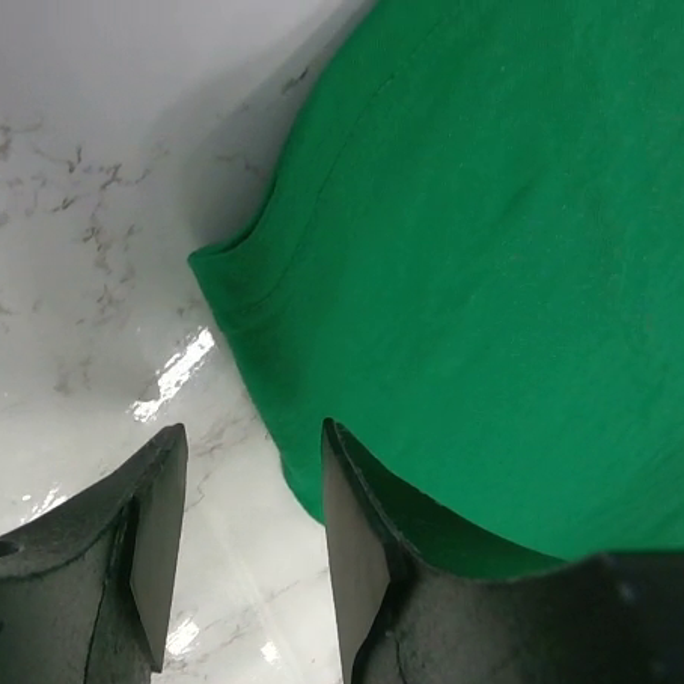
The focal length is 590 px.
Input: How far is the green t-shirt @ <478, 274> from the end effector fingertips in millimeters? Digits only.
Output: 86
